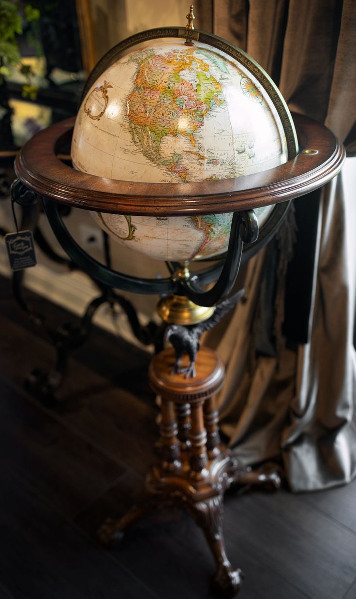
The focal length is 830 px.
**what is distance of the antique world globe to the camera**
about 145 centimetres

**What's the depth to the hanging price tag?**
about 175 centimetres

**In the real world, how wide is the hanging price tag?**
about 6 centimetres

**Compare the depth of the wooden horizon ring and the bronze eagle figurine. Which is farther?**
the bronze eagle figurine

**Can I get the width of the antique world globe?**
about 40 centimetres

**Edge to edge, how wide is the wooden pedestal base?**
about 56 centimetres

